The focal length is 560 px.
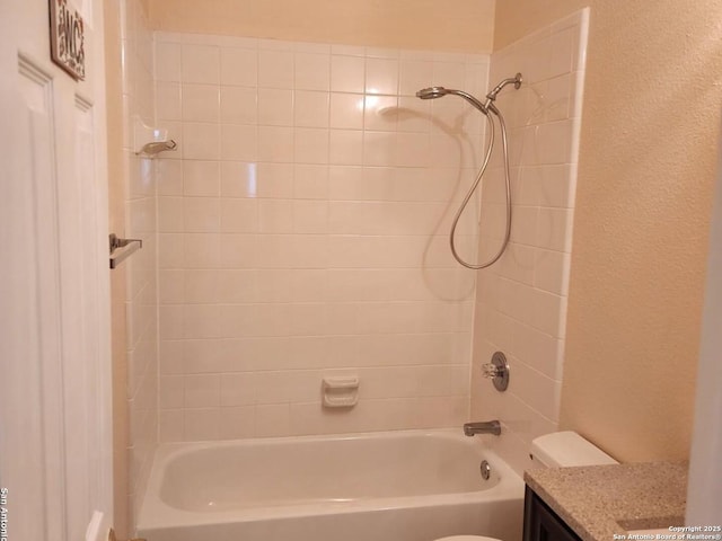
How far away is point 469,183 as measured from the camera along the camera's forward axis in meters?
2.47

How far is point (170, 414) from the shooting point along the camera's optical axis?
2.35 metres

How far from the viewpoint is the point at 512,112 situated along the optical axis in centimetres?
216

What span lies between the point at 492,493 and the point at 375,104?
62.7 inches

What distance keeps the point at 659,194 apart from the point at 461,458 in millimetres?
1490

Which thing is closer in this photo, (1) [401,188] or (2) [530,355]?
(2) [530,355]

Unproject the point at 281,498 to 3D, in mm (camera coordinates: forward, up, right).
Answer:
(2385, -978, -340)

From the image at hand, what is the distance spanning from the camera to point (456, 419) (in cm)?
260

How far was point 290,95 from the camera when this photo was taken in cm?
227

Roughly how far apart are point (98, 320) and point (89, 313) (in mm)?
61

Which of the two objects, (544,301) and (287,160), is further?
(287,160)

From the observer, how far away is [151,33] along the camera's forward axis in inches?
84.3

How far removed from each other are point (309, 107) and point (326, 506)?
1.53 meters

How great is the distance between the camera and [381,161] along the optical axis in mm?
2383

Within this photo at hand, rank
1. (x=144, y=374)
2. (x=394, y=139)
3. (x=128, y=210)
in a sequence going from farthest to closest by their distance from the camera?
(x=394, y=139)
(x=144, y=374)
(x=128, y=210)

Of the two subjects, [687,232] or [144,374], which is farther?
[144,374]

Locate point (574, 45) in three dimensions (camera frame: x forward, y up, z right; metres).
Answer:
(1.74, 0.70, 0.67)

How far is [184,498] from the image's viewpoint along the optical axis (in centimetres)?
226

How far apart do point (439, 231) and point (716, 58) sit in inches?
52.4

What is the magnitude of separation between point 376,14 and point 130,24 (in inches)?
40.3

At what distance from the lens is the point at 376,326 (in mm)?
2479

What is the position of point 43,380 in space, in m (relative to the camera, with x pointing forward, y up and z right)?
(0.60, -0.12, -0.34)

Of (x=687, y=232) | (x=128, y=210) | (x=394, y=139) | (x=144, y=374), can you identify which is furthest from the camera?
(x=394, y=139)
